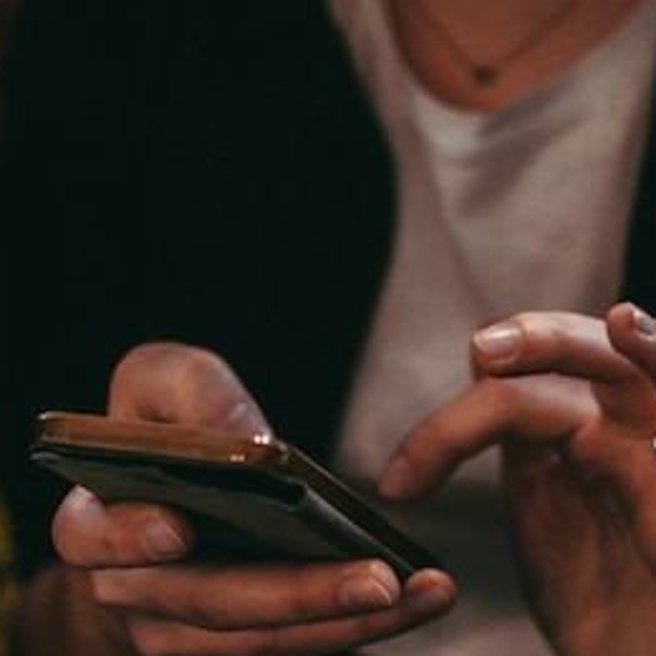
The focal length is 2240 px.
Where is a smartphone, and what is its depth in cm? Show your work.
Pixel: (223, 488)
Edge pixels: (36, 427), (435, 558)
Size in pixels = sqrt((435 - 36)^2 + (558 - 427)^2) = 420 px
Physical size ≈ 12.5 cm
Distance from the camera = focal length * physical size / size in pixels = 2240 * 12.5 / 420 = 66.7 cm
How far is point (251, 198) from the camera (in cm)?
93.2
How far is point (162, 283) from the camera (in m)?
0.961
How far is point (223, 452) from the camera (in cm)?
64.0
